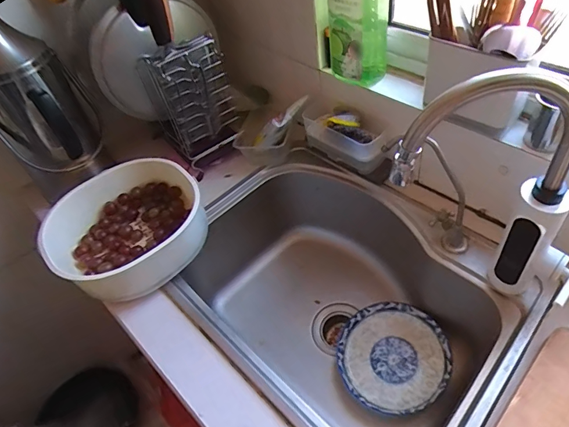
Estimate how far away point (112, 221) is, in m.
0.66
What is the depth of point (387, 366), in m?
0.72
